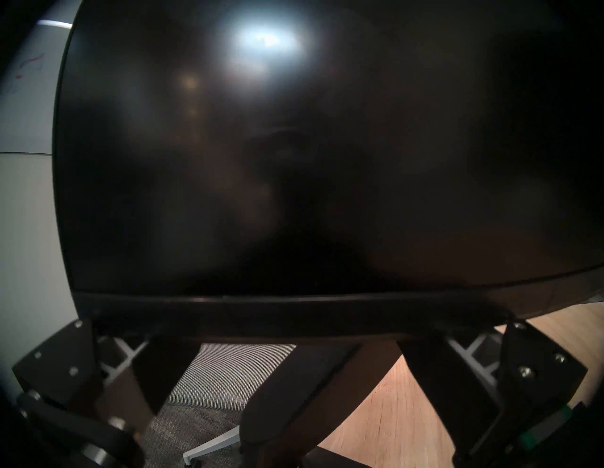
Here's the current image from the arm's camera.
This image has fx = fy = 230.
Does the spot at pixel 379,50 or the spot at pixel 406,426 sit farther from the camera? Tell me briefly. The spot at pixel 406,426, I'd say.
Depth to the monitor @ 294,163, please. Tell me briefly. I'd estimate 4.5 cm.
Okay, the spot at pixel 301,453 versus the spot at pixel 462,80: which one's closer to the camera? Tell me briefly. Pretty sure it's the spot at pixel 462,80.
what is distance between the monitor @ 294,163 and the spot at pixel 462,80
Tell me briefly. It comes to 3.8 cm.
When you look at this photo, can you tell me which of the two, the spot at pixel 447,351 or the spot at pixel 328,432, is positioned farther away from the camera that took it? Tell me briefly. The spot at pixel 328,432, I'd say.
